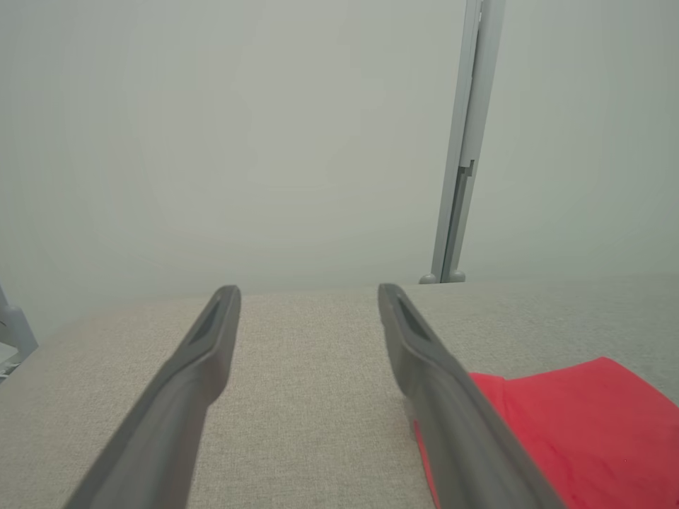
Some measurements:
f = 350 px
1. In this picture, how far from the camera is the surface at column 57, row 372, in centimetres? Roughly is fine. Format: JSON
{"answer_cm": 35}
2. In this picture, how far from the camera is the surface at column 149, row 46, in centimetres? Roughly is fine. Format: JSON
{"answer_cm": 57}
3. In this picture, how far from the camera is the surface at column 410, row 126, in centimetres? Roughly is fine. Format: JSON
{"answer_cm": 71}
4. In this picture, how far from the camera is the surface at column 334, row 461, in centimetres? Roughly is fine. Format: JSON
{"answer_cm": 25}
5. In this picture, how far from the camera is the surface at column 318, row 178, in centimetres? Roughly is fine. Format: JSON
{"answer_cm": 72}
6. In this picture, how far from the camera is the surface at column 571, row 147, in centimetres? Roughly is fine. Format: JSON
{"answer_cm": 78}
